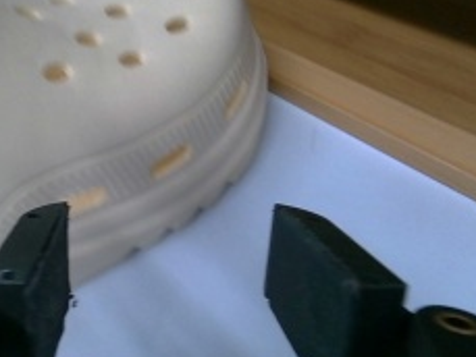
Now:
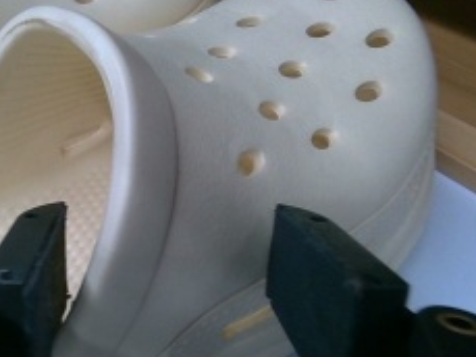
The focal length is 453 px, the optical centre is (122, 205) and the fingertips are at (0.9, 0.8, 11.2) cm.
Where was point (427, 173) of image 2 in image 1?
[249, 93]
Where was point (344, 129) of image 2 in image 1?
[151, 53]
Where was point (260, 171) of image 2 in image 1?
[68, 81]
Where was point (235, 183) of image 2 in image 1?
[41, 88]
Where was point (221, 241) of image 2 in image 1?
[29, 130]
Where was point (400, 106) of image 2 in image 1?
[204, 37]
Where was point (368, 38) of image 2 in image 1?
out of view
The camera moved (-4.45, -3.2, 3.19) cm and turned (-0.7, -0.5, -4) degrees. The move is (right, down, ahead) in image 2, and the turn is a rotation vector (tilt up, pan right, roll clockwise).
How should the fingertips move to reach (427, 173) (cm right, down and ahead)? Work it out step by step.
Match in image 1: (249, 93)
Lens distortion: small
Corrected for the turn = (249, 93) rotated by (0.7, 0.5, 4) degrees = (261, 96)
Shift in x = 261 - 427 = -166 px
Pixels from centre = 261 - 122 = 139 px
Depth = (focal length * move right - pixels from centre * move ahead) / shift = (453 * (-4.45) - 139 * 3.19) / (-166) = (-2015.85 - 443.41) / (-166) = -2459.26 / (-166) = 14.8 cm
Right of the camera = (x - centre x) * depth / focal length = (427 - 122) * 14.8 / 453 = 10.0 cm
Down from the camera = (y - centre y) * depth / focal length = (173 - 205) * 14.8 / 453 = -1.0 cm
Offset = (right, down, depth) - fingertips = (10.0, -1.0, 14.8) - (0.9, 0.8, 11.2) = (9.1, -1.8, 3.6) cm
Would closing now pinch that exact spot? no
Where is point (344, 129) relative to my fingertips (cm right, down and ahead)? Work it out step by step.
Match in image 1: (151, 53)
Lens distortion: small
Corrected for the turn = (151, 53) rotated by (0.7, 0.5, 4) degrees = (166, 49)
Shift in x = 166 - 344 = -178 px
Pixels from centre = 166 - 122 = 44 px
Depth = (focal length * move right - pixels from centre * move ahead) / shift = (453 * (-4.45) - 44 * 3.19) / (-178) = (-2015.85 - 140.36) / (-178) = -2156.21 / (-178) = 12.1 cm
Right of the camera = (x - centre x) * depth / focal length = (344 - 122) * 12.1 / 453 = 5.9 cm
Down from the camera = (y - centre y) * depth / focal length = (129 - 205) * 12.1 / 453 = -2.0 cm
Offset = (right, down, depth) - fingertips = (5.9, -2.0, 12.1) - (0.9, 0.8, 11.2) = (5.0, -2.8, 0.9) cm
Would closing now pinch that exact spot? no
